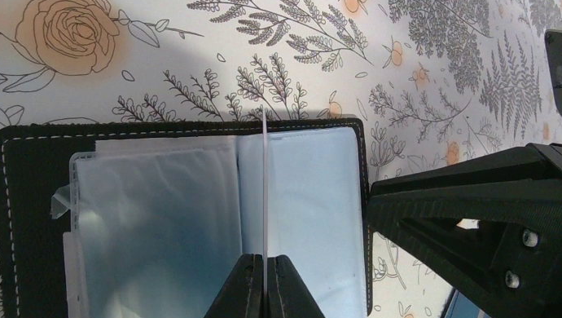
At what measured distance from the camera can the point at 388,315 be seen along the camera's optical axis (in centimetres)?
20.9

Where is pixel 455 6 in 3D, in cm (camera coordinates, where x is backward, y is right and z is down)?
(-26.5, 12.9, -11.3)

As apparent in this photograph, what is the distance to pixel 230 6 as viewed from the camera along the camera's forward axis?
13.8 cm

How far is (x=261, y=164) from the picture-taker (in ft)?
0.428

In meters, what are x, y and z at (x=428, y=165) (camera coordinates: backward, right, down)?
(-0.237, 0.096, 0.004)

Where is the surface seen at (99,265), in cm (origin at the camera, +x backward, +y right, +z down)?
(-9.4, -4.9, 2.9)

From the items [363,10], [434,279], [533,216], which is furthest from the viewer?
[434,279]

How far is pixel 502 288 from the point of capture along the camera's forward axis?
0.528ft

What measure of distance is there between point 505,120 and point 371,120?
0.198 meters

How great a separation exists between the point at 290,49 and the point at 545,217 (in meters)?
0.121

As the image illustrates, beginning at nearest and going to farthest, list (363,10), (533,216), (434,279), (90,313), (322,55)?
(90,313) < (533,216) < (322,55) < (363,10) < (434,279)

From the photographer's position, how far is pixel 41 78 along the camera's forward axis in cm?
9.7

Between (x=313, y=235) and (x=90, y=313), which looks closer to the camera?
(x=90, y=313)

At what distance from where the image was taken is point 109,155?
96mm

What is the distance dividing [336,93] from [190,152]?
0.305 feet

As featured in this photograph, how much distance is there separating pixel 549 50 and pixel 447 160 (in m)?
0.105

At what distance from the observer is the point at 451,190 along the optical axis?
0.161 meters

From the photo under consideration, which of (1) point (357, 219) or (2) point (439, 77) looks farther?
(2) point (439, 77)

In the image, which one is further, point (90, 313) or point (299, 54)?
point (299, 54)

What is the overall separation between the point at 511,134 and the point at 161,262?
1.123 ft

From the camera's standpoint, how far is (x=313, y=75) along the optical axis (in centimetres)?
16.9

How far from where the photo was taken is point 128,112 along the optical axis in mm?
113

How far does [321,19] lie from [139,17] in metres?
0.091
